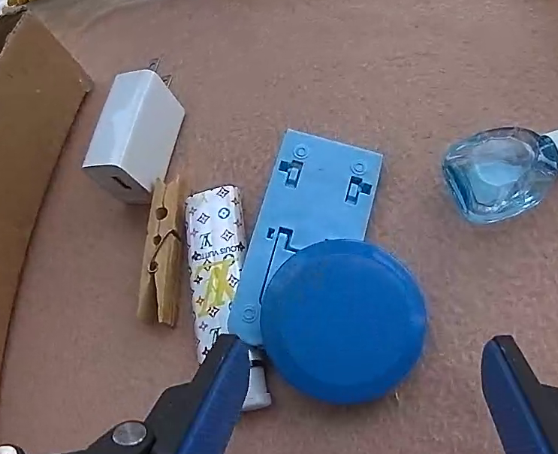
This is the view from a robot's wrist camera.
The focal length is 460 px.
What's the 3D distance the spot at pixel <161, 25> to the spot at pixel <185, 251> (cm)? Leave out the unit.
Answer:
15.4
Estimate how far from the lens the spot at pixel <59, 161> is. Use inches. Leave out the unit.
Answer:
9.2
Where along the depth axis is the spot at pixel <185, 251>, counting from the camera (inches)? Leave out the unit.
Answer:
7.1
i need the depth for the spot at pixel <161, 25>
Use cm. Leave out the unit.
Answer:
25.5
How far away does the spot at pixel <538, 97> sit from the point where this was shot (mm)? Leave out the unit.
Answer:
158
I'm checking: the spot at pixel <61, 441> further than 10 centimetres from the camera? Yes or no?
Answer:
Yes
